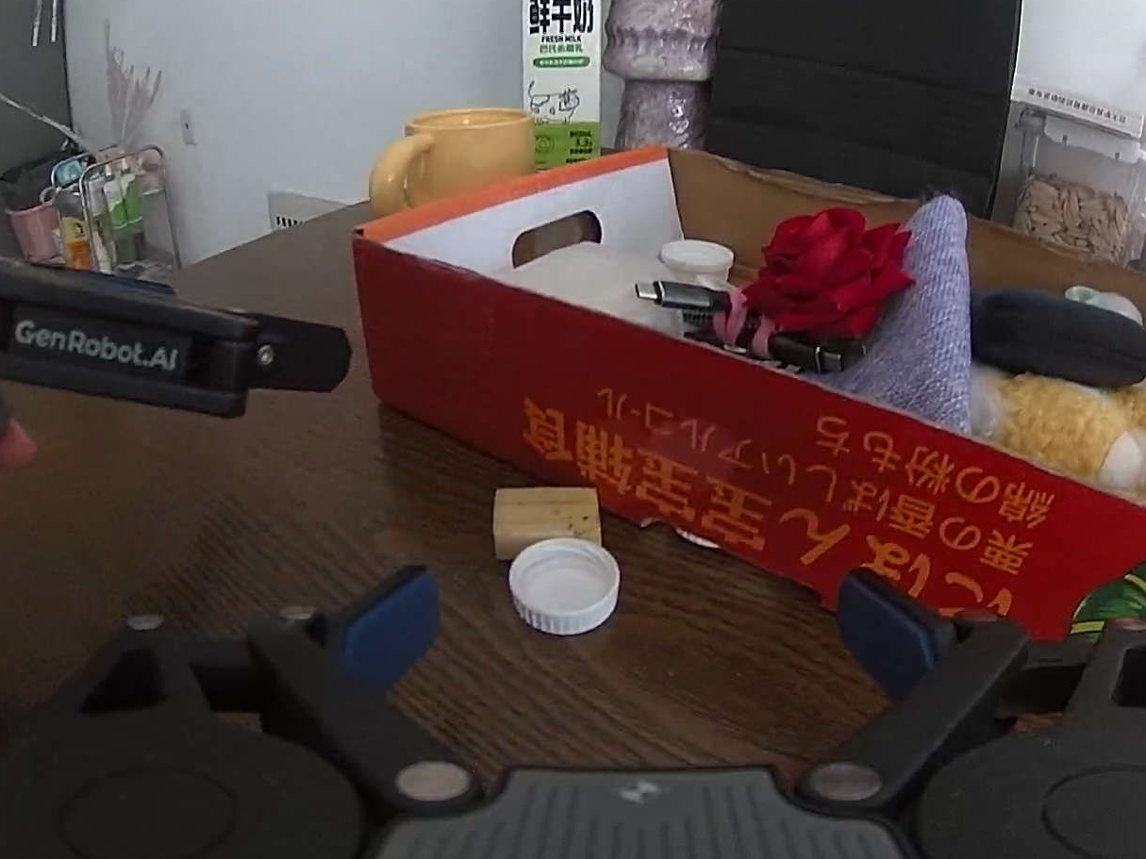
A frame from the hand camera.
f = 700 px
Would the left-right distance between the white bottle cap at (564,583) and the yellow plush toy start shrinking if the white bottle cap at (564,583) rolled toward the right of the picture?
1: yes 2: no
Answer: 1
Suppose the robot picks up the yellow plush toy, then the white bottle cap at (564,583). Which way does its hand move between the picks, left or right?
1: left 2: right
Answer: 1
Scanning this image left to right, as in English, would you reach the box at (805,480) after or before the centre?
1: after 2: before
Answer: 1
